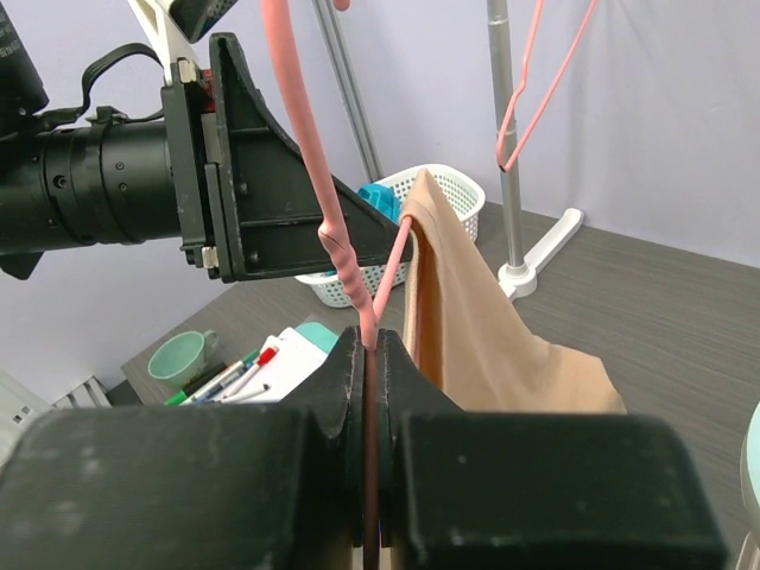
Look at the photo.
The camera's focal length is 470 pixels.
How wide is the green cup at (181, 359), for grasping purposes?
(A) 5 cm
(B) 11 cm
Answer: B
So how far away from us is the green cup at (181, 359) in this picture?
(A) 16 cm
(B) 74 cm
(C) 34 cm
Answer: B
